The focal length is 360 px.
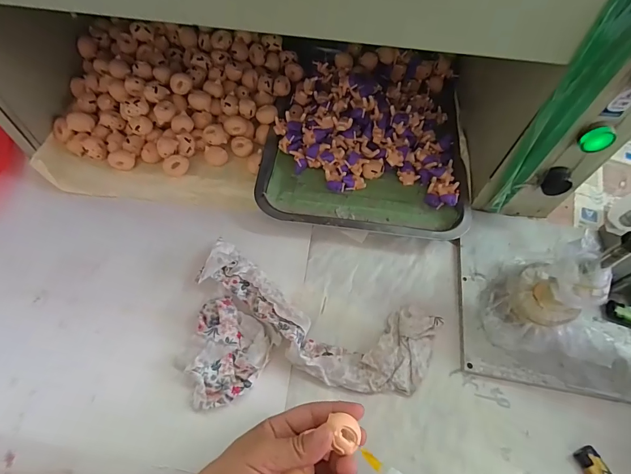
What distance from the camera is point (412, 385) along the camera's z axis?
0.36m

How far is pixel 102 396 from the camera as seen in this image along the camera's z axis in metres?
0.34

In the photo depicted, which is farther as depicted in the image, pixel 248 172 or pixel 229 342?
pixel 248 172

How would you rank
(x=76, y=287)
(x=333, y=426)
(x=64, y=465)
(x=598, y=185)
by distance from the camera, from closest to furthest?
(x=333, y=426), (x=64, y=465), (x=76, y=287), (x=598, y=185)

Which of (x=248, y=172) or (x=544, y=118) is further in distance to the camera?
(x=248, y=172)

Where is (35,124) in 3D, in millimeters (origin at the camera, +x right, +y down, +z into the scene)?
(-339, -136, 433)

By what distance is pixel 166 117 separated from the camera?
17.81 inches

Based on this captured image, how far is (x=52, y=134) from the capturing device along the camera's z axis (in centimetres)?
45.4

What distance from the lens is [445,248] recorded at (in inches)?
17.22

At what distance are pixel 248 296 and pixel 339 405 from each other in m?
0.14

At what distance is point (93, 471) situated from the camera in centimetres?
31.2

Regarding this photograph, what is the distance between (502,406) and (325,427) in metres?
0.20

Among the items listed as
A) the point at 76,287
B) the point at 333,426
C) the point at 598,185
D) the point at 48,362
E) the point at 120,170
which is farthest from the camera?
the point at 598,185

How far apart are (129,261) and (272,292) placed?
17.4 centimetres

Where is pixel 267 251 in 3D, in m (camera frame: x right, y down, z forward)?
(-0.057, 0.017, 0.421)

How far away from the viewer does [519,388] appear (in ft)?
1.19

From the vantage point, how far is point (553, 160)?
37.5cm

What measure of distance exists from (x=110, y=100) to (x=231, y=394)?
39.7cm

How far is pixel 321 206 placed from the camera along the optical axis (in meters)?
0.45

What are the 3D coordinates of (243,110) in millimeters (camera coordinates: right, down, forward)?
(-96, -168, 474)

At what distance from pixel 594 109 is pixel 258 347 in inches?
15.08

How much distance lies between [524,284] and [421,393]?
0.15 metres

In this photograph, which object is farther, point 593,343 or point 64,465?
point 593,343
